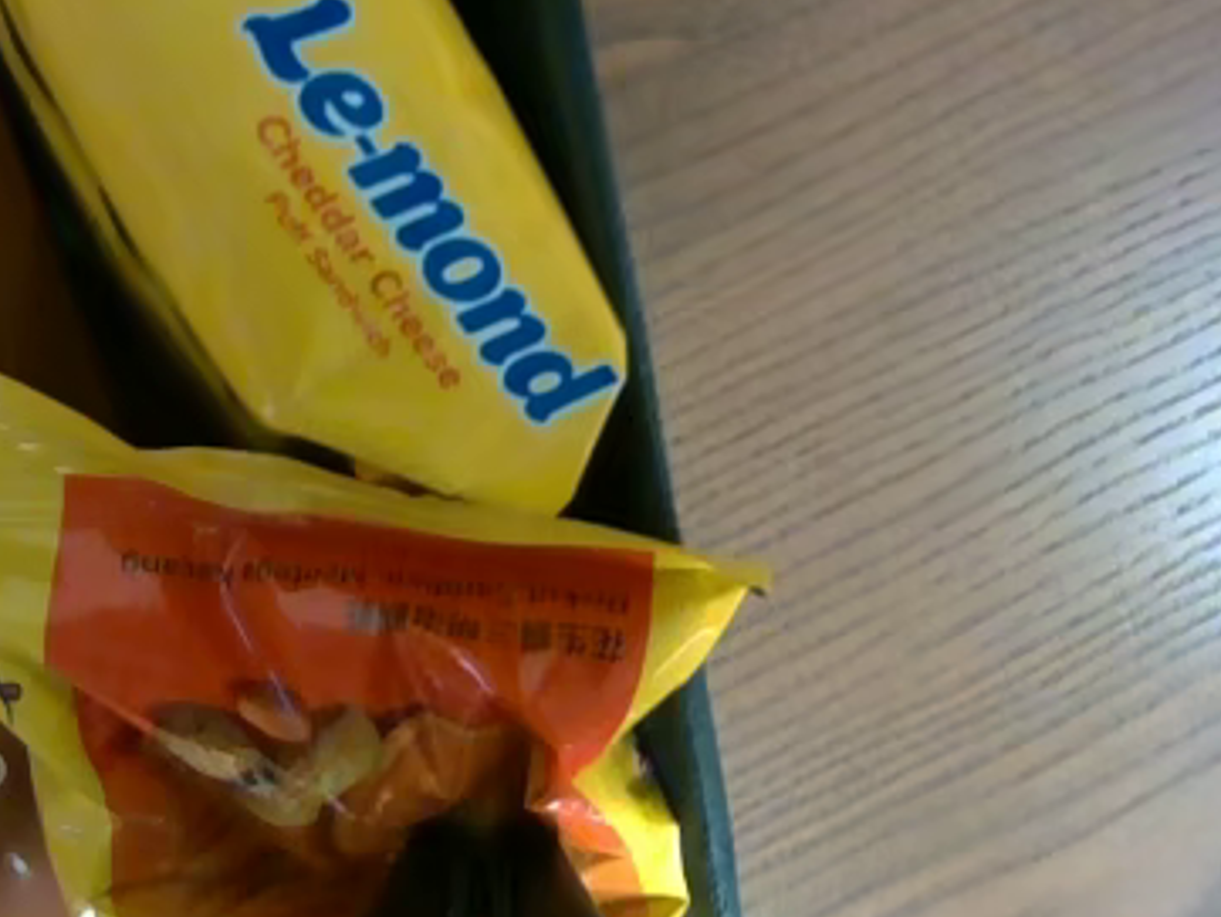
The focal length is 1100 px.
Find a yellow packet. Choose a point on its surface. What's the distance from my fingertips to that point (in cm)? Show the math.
Where the fingertips would meet: at (460, 877), depth ≈ 9.5 cm
Yellow packet: at (265, 96), depth ≈ 10.2 cm
Ahead = object depth − fingertip depth = 10.2 − 9.5 = 0.7 cm
Right of the fingertips ≈ -1.8 cm
Down from the fingertips ≈ -7.0 cm
Distance = √(ahead² + right² + down²) = √(0.7² + (-1.8)² + (-7.0)²) = 7.3 cm
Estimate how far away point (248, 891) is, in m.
0.102
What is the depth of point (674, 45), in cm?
15.3
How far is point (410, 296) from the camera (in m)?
0.105
